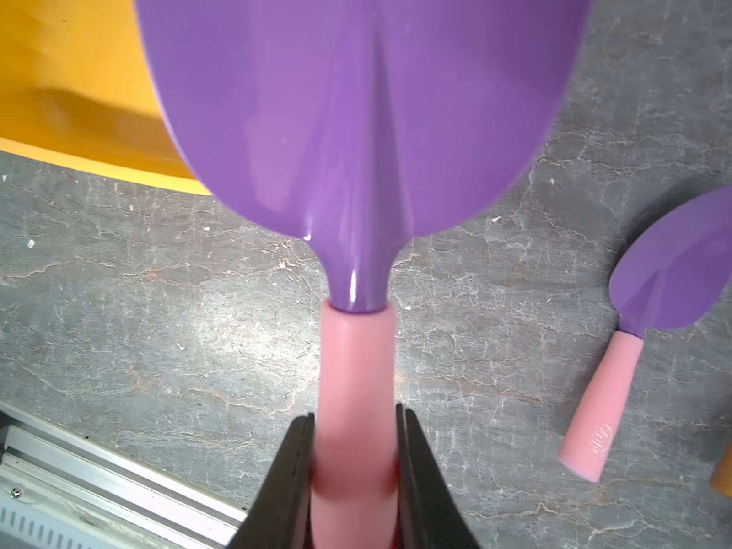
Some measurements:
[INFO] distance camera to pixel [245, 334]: 27 cm
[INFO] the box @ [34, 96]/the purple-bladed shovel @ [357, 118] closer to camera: the purple-bladed shovel
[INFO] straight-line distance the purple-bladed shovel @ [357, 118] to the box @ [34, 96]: 34 cm
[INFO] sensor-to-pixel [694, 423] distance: 26 cm
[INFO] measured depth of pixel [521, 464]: 27 cm
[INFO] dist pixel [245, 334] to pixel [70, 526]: 27 cm
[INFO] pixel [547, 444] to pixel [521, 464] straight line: 3 cm
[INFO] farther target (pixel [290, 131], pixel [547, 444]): pixel [547, 444]
